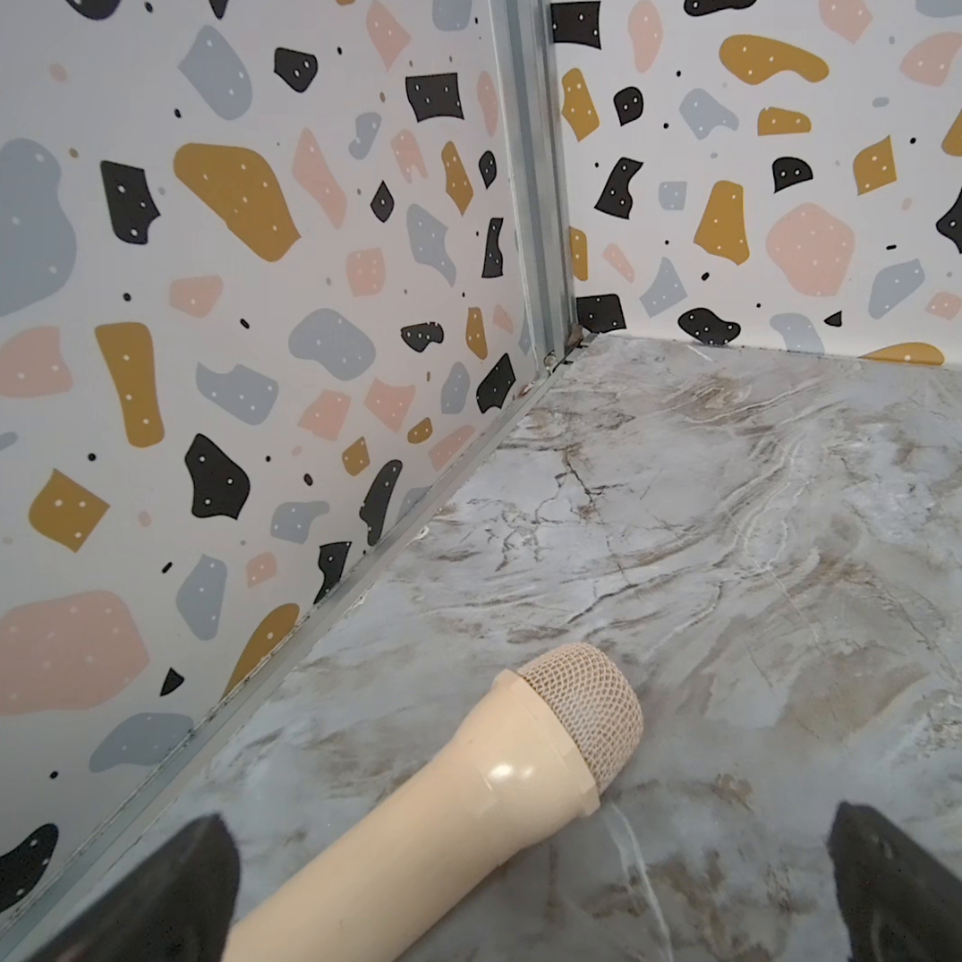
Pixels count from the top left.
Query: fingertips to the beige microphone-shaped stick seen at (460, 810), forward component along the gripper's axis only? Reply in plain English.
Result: 5.3 cm along the approach axis.
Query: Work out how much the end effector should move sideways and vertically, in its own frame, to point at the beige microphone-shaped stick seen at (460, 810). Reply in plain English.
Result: It's 2.2 cm to the left and 6.2 cm down in the gripper's frame.
